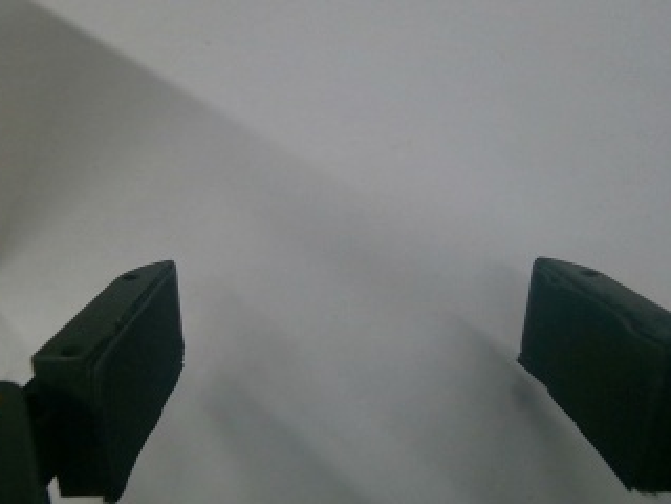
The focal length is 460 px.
How far back is point (525,38) relative to point (208,307), as seen by the camera?
Answer:
5.6 centimetres.
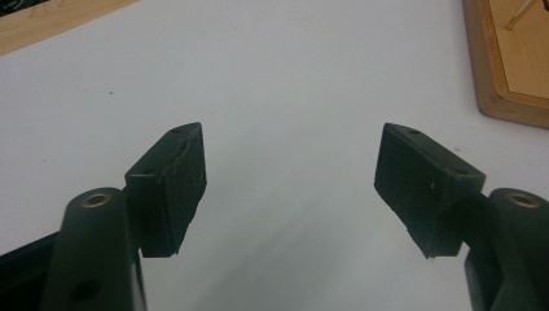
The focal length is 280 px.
How far back is point (299,21) relative to point (214,150), as seen by the camera?
Answer:
9.1 centimetres.
